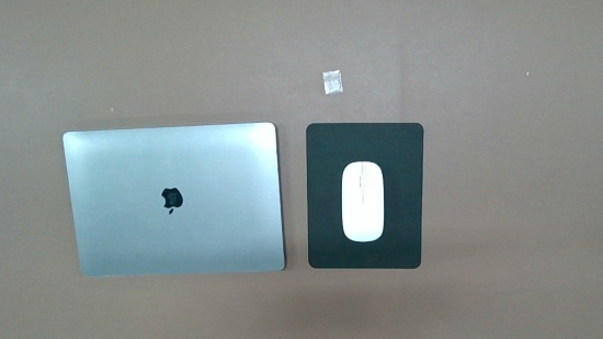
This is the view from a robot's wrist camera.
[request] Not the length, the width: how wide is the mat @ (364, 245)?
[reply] Approximately 16.2 centimetres.
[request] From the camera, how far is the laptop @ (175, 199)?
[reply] Approximately 60.5 centimetres.
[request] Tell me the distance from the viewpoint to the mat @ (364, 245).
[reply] Approximately 61.6 centimetres.
